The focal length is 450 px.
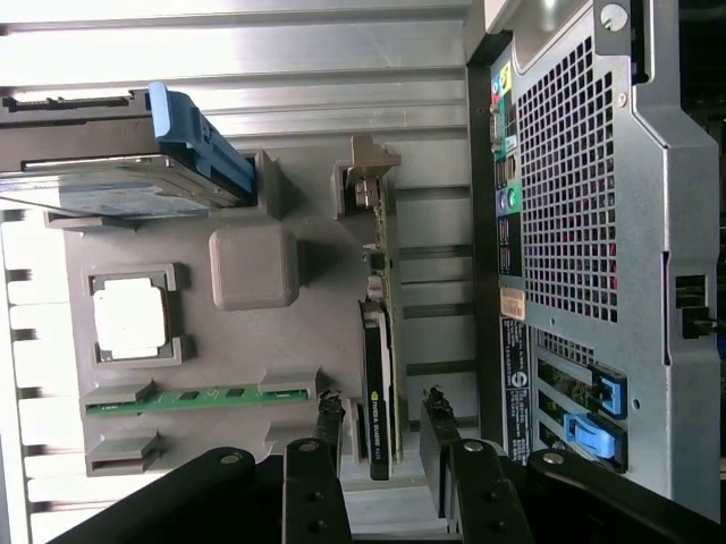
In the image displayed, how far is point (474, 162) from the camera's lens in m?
0.282

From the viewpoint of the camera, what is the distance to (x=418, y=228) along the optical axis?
0.302 m

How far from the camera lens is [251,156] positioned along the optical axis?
25.4 cm

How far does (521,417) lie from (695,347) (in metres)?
0.168

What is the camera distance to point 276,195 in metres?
0.281

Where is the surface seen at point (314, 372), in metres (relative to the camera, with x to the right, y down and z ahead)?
(-0.031, 0.062, 0.294)

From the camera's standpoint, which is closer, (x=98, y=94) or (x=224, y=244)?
(x=224, y=244)

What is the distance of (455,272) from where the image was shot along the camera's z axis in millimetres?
304

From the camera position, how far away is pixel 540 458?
0.331 ft

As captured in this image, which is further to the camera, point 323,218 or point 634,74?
point 323,218

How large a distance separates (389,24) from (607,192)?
7.94 inches

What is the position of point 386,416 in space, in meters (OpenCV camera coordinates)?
(0.012, 0.071, 0.226)

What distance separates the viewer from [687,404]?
5.43 inches

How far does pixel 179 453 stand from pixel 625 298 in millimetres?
280

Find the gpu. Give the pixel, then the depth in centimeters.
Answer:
(377, 375), 22.3 centimeters

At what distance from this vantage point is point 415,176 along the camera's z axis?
0.300 meters

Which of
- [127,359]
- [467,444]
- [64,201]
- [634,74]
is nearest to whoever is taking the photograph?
[467,444]

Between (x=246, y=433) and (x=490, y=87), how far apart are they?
0.275 m
